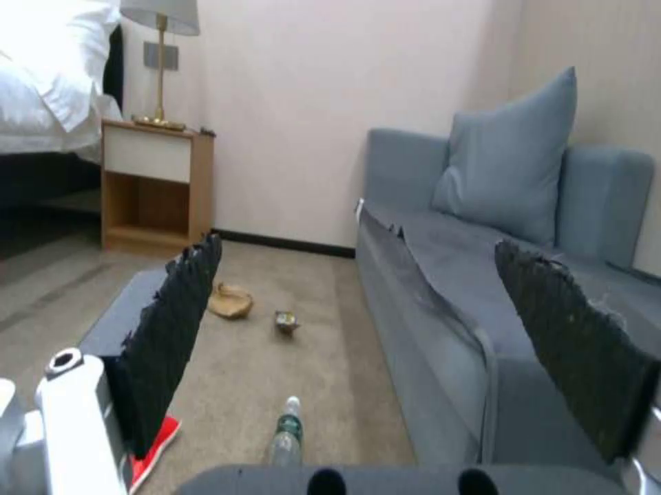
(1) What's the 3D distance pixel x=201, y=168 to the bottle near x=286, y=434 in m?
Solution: Estimated: 1.24 m.
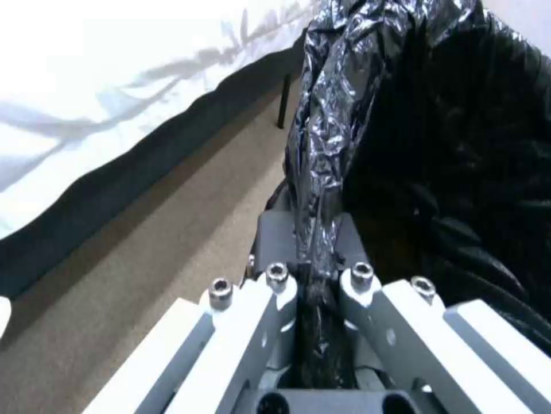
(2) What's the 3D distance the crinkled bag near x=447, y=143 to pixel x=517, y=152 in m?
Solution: Estimated: 0.04 m.
